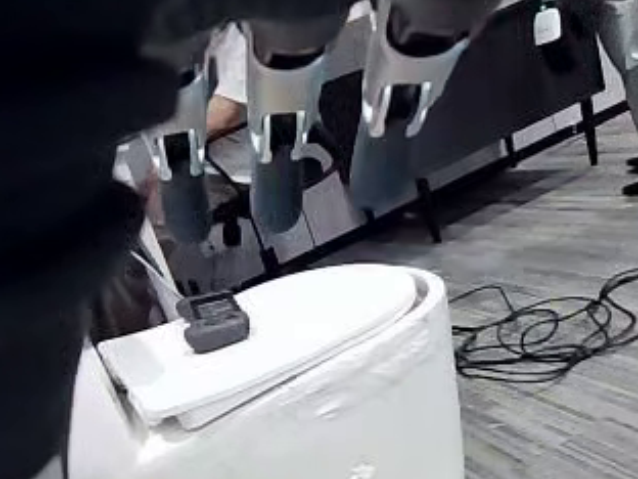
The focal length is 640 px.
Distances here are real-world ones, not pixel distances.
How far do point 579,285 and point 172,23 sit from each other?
1.826 m

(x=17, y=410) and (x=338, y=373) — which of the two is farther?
(x=338, y=373)

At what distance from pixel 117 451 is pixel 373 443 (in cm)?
35.0

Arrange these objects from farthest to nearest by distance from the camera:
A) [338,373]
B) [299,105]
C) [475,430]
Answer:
[475,430], [338,373], [299,105]

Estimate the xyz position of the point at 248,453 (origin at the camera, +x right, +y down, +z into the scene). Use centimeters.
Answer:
(-8.2, 26.4, 78.1)

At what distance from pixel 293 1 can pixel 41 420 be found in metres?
0.052

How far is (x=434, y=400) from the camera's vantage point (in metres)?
0.929

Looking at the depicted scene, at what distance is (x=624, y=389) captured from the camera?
1.313m

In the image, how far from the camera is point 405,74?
0.532ft

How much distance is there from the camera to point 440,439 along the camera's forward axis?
938 mm

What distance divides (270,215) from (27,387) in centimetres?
15.3

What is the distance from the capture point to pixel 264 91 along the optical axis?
18.1 centimetres

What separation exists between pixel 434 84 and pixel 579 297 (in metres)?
1.648

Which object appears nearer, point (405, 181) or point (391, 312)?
point (405, 181)

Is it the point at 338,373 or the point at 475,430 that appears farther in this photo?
the point at 475,430

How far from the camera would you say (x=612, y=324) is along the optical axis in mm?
1554

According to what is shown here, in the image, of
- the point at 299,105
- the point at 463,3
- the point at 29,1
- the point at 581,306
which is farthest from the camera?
the point at 581,306

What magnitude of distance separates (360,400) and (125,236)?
2.725 ft

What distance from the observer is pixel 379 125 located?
17.9 centimetres

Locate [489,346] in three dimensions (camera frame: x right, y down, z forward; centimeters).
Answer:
(37.3, 24.8, 157.2)

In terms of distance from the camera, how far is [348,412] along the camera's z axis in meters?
0.853

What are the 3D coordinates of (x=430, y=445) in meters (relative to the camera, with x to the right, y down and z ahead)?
(0.153, 0.286, 0.929)

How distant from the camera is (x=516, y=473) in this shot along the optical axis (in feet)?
3.734
